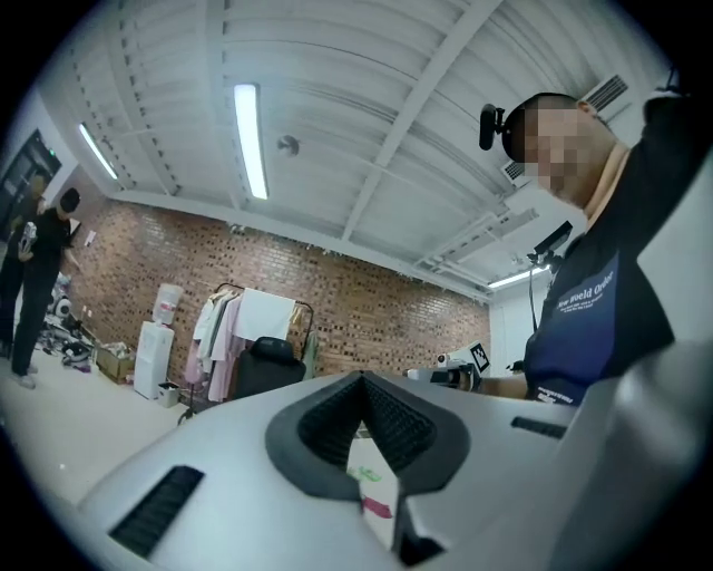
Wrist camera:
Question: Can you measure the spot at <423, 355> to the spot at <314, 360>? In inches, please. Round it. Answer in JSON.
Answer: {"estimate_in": 67}

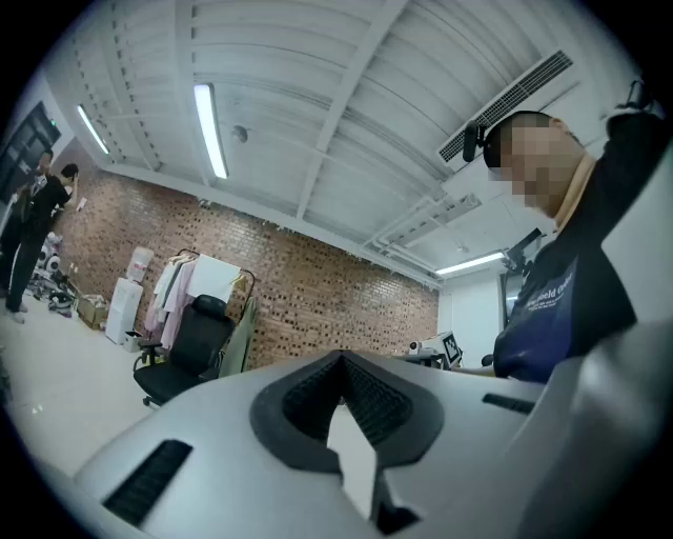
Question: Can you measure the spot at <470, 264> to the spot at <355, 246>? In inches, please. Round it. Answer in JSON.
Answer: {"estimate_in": 78}

